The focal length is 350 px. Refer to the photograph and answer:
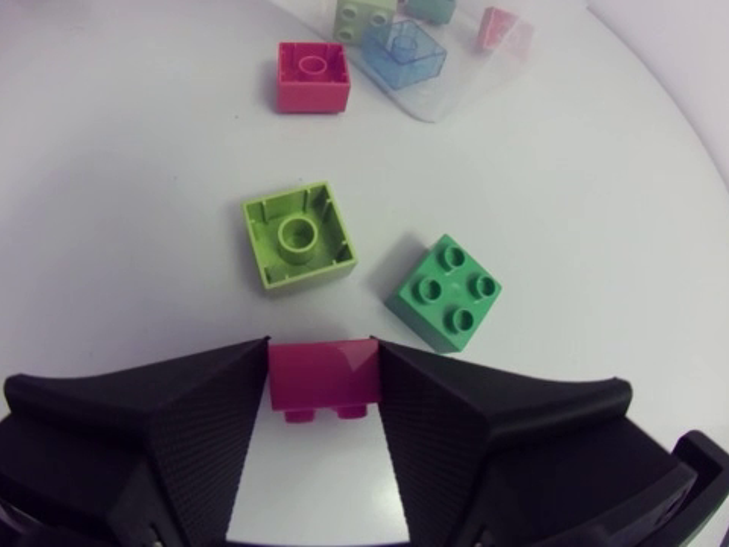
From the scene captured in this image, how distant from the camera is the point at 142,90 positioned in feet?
0.45

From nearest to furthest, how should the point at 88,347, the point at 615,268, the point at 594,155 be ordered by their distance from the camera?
1. the point at 88,347
2. the point at 615,268
3. the point at 594,155

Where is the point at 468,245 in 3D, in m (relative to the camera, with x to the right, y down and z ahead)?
(0.047, -0.012, 0.151)

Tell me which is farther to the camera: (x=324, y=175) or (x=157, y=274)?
(x=324, y=175)

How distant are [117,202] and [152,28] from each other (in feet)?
0.45

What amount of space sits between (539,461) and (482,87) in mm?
204

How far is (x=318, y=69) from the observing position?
5.58 inches

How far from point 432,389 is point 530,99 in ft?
0.68

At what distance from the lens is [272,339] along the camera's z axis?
123 mm

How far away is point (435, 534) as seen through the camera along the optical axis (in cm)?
7.0

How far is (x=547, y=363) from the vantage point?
145mm

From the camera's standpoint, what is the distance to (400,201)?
149 mm

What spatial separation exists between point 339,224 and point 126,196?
97 millimetres

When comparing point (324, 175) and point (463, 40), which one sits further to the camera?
point (463, 40)

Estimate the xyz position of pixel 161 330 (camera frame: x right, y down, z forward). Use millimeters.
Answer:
(-76, 23, 114)

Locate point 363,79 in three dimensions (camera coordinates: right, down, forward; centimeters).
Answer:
(0.2, -10.4, 16.6)

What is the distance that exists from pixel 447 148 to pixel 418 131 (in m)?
0.02

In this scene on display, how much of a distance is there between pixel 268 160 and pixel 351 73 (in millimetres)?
73

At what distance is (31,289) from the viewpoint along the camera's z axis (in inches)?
4.01

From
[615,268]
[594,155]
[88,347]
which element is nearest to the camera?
[88,347]

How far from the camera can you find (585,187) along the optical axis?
7.16 inches

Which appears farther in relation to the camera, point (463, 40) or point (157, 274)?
point (463, 40)

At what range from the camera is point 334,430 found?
0.12m
